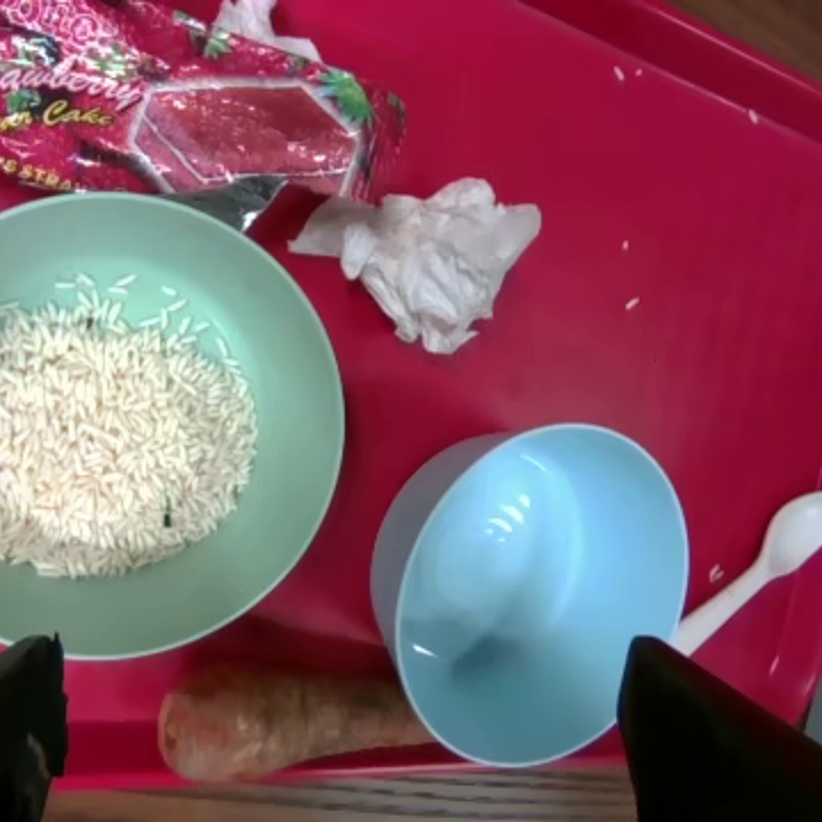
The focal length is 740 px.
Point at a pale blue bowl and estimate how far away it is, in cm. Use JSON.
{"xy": [533, 537], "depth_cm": 29.5}
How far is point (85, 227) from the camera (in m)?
0.194
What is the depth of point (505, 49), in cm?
26.5
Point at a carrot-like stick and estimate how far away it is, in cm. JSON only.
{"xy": [252, 720], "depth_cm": 22.3}
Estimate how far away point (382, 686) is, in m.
0.265
